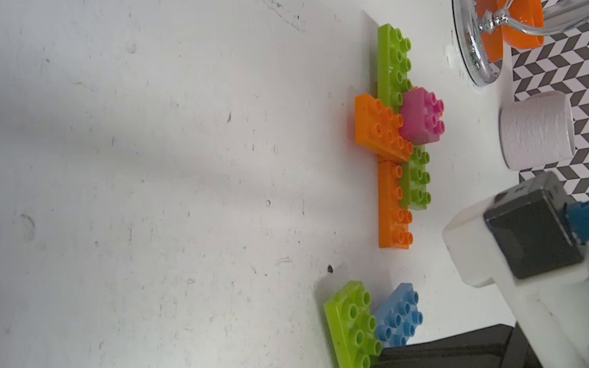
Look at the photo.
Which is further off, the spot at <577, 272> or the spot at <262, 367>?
The spot at <262, 367>
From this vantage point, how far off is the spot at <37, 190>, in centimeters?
12.6 cm
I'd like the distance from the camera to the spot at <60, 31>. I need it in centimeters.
13.8 cm
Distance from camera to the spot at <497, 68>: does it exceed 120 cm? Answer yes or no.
No
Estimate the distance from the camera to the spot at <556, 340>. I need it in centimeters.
15.7 cm
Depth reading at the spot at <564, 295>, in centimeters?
15.2 cm
